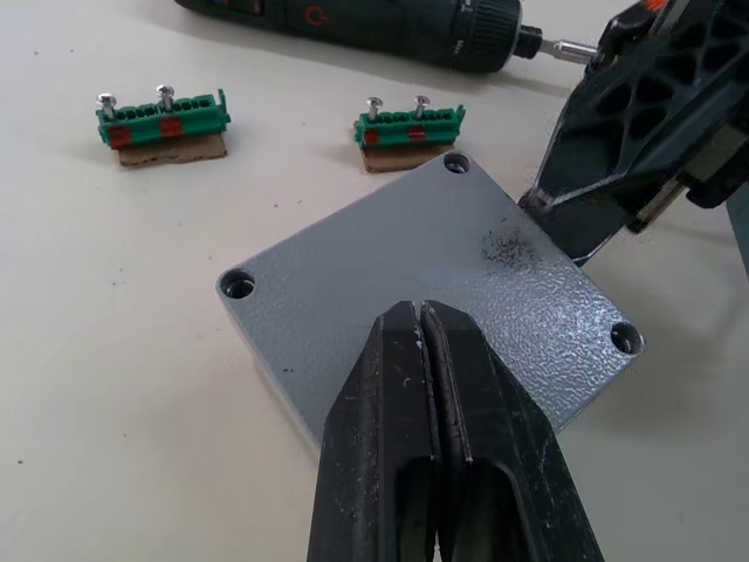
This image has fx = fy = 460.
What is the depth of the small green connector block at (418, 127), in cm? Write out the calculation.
Real size ≈ 4.8 cm
Edges: (354, 134), (460, 124)
Size in pixels = √((460 - 354)² + (134 - 124)²) = 106 px
Depth = focal length · real size / size in pixels = 460 · 4.8 / 106 = 20.8 cm
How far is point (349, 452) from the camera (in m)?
0.06
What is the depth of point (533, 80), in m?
0.25
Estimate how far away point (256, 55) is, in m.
0.22
